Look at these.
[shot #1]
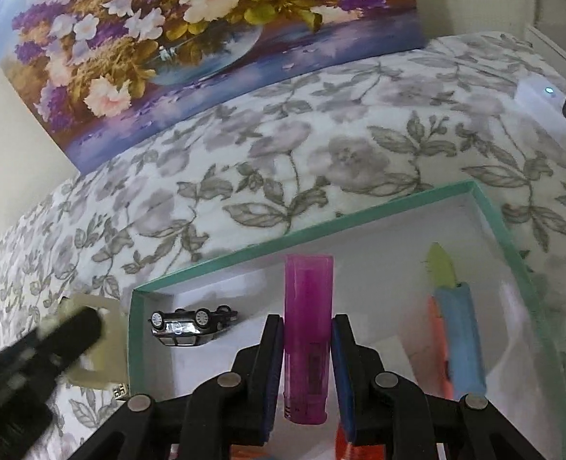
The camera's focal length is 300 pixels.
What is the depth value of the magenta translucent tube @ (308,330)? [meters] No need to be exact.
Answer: 0.12m.
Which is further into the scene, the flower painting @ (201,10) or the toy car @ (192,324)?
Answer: The farther one is the flower painting.
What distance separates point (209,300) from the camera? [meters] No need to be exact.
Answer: About 0.24m from the camera.
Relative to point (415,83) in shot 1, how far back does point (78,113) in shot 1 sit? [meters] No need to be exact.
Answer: 0.08m.
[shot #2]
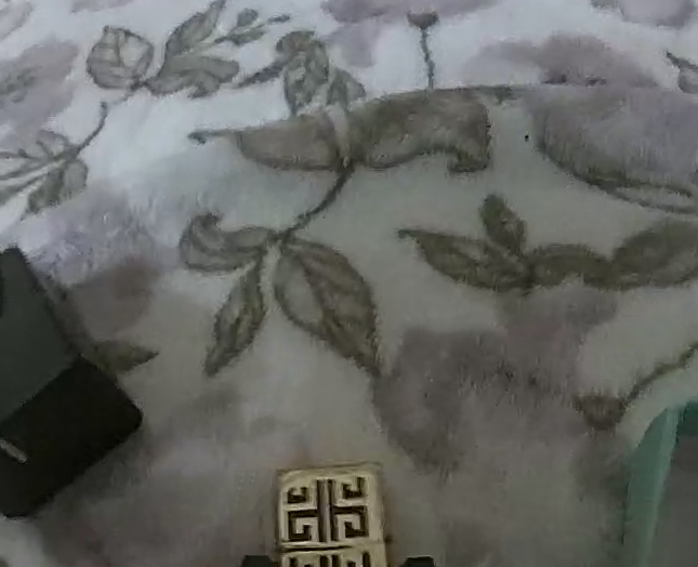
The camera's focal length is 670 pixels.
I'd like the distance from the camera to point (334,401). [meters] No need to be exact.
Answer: 0.14m, roughly.
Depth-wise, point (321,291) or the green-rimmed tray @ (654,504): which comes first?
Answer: The green-rimmed tray @ (654,504) is closest.
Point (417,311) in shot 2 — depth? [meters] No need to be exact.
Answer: Roughly 0.15m from the viewpoint.
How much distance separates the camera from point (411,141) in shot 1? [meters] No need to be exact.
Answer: About 0.25m.
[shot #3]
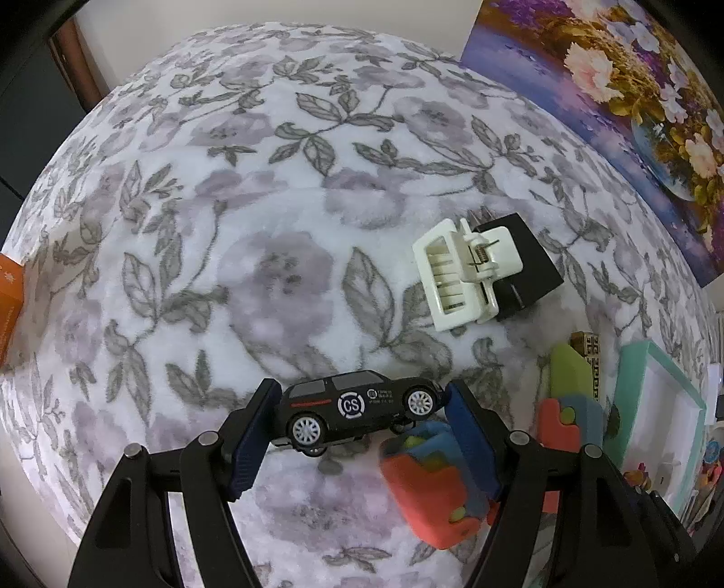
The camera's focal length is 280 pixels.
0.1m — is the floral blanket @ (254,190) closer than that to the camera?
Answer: No
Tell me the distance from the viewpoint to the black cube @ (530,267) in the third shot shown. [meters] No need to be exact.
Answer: 0.13m.
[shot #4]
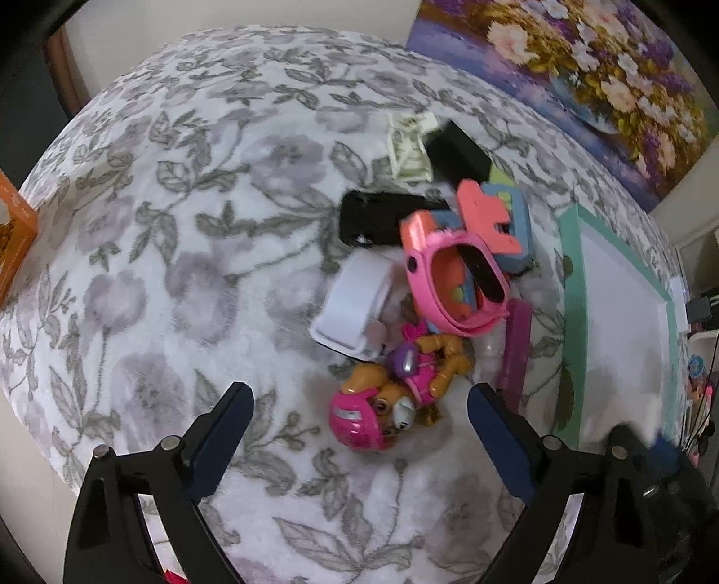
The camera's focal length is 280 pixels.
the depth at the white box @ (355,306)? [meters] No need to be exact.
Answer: Roughly 0.11m from the viewpoint.
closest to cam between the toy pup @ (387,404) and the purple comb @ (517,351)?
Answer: The toy pup is nearer the lens.
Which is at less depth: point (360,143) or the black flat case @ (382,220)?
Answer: Closer: the black flat case @ (382,220)
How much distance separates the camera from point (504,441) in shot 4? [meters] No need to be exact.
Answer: The depth is 0.08m.
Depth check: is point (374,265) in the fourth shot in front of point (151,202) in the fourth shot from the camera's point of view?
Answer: Yes
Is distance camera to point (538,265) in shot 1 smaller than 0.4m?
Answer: Yes
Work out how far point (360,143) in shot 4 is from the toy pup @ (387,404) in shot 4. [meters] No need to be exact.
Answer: Approximately 0.20m.
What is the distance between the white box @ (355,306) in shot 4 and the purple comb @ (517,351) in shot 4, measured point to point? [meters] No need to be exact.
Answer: The distance is about 0.12m.
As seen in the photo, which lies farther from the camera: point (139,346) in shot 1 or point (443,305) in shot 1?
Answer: Point (139,346) in shot 1, it's more distant.
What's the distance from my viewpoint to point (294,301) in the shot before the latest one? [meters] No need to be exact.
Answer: Roughly 0.14m from the viewpoint.
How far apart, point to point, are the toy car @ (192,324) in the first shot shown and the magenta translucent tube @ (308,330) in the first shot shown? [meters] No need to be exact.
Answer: Best guess: 0.12m.
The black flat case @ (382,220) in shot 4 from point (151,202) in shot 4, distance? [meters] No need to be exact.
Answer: Best guess: 0.18m.
